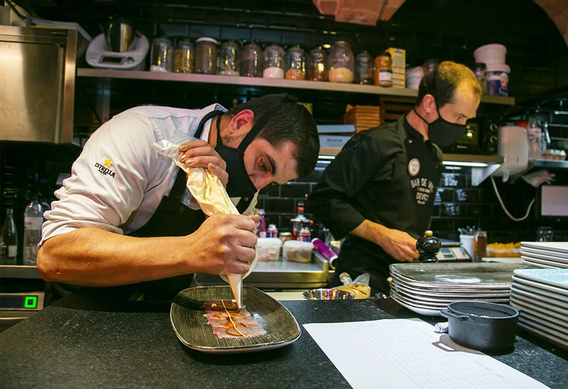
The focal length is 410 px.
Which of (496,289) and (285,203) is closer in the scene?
(496,289)

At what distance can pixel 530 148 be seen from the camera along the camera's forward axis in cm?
324

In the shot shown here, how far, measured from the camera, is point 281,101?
147 centimetres

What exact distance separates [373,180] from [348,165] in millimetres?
166

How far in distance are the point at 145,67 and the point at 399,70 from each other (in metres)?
1.78

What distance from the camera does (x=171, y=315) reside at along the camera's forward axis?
0.89 m

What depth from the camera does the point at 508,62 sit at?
3.47 metres

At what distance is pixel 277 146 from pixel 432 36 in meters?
2.61

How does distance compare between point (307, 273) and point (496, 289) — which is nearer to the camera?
point (496, 289)

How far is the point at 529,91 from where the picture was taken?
3500 millimetres

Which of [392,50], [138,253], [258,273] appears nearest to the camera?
[138,253]

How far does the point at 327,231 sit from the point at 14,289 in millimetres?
2035

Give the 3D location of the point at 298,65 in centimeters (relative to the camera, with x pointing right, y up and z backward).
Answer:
(10, 89, -283)

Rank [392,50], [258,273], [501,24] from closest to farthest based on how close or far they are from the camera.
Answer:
[258,273]
[392,50]
[501,24]

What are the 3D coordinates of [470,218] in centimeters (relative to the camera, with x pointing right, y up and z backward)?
(156, -20, -344)

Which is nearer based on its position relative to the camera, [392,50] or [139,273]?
[139,273]

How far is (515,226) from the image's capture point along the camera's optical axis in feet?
11.4

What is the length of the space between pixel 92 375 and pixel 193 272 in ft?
1.15

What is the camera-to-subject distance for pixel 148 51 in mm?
2736

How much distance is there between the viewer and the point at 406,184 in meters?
2.14

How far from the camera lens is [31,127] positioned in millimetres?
2547

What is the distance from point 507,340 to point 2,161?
312 cm

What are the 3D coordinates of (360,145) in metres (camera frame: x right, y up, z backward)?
(0.39, 0.25, -2.11)
